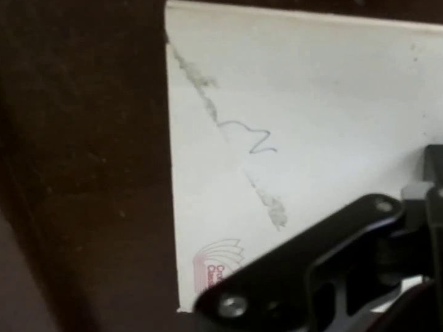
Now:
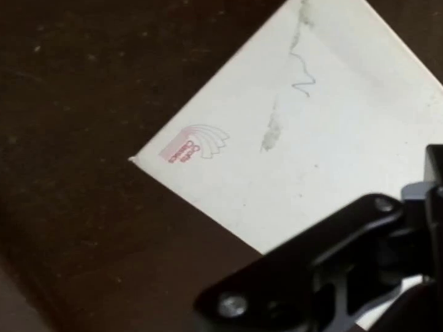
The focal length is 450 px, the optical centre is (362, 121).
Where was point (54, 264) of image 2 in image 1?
[45, 173]
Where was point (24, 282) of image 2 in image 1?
[4, 186]
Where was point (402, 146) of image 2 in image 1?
out of view
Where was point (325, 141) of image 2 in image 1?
[425, 100]
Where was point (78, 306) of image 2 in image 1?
[64, 232]
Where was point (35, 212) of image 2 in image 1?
[35, 99]
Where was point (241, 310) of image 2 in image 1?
on the gripper
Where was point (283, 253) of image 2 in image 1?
on the gripper
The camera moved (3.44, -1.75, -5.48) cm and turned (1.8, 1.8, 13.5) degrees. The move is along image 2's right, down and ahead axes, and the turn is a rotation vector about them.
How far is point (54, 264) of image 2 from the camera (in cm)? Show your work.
Same point in image 1: (45, 173)
Lens distortion: small
With the camera's turn undone = (45, 173) rotated by (-1.8, -1.8, -13.5) degrees = (45, 265)
Shift in x = 45 - 54 = -9 px, too small to triangulate
Depth by eye ≈ 21.4 cm
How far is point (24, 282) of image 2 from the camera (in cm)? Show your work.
Same point in image 1: (4, 186)
Lens distortion: small
With the camera's turn undone = (4, 186) rotated by (-1.8, -1.8, -13.5) degrees = (5, 289)
Shift in x = 5 - 24 = -19 px
Pixels from centre = 5 - 362 = -357 px
Depth = (focal length · move right - pixels from centre · move ahead) / shift = (450 · 3.44 - (-357) · (-5.48)) / (-19) = (1548 - 1956.36) / (-19) = -408.36 / (-19) = 21.5 cm
